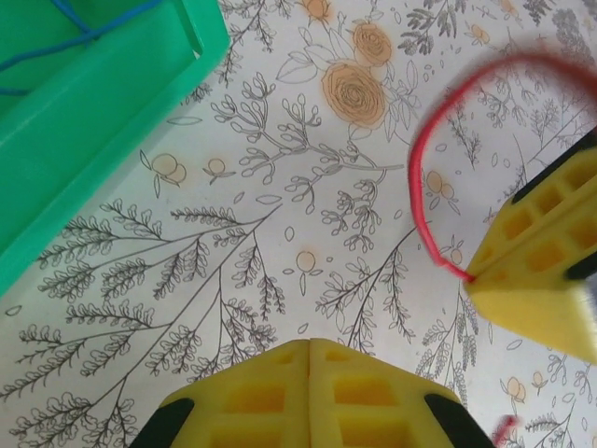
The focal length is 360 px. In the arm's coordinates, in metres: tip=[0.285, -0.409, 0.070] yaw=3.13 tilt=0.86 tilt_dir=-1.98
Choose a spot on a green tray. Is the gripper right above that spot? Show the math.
Green tray: at (104, 104)
Where the gripper would land: (253, 354)
Offset right in the picture ~ -0.057 m
Offset up in the picture ~ 0.066 m
Picture right, in the arm's axes = (cos(yaw), sin(yaw)) = (cos(3.13), sin(3.13)) = (-1.000, 0.012)
Picture up, in the arm's axes = (-sin(yaw), cos(yaw)) = (-0.012, -1.000)
Move = offset right * picture right + offset up * picture up = -0.057 * (-1.000, 0.012) + 0.066 * (-0.012, -1.000) = (0.056, -0.067) m
Target = tip + move = (0.285, -0.409) + (0.056, -0.067) = (0.341, -0.476) m
Distance to move = sqrt(0.056**2 + (-0.067)**2) = 0.087 m
Lined up (within 0.02 m)? 0.087 >= 0.02, so no
